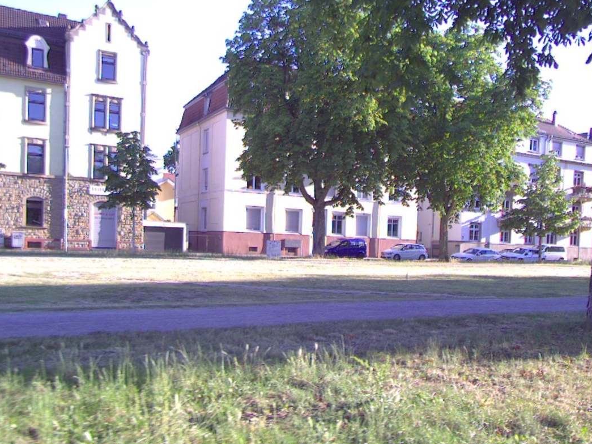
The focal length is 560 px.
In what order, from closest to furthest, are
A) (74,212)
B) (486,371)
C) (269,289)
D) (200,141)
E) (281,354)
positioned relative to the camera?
(486,371), (281,354), (269,289), (74,212), (200,141)

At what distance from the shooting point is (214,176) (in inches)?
1857

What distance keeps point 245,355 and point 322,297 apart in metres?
6.08

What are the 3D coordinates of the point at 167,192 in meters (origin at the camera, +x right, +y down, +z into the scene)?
(-14.98, -3.22, 65.40)

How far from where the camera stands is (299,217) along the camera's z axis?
1924 inches

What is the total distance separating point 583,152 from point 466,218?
19856mm

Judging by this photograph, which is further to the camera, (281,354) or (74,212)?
(74,212)

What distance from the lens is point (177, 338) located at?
22.9ft

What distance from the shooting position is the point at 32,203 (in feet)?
129

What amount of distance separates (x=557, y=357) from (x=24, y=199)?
44.5 m

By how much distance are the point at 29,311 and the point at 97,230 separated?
34.2 m

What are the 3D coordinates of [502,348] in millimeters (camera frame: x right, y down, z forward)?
(2642, 1557, 7013)

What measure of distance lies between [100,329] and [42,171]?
3598 centimetres

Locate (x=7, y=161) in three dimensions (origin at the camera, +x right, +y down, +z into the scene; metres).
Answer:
(-19.66, -3.90, 38.55)

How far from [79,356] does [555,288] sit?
1515 centimetres

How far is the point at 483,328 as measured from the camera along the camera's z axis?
27.2 ft

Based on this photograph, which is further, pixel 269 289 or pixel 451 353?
pixel 269 289

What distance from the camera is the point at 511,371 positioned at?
19.1 feet

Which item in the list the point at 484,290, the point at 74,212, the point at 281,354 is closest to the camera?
the point at 281,354

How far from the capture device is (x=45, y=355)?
5.88 m

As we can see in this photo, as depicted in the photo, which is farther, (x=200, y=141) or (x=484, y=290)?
(x=200, y=141)

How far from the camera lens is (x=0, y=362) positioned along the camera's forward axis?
5473 millimetres

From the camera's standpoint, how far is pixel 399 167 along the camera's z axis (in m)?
34.5
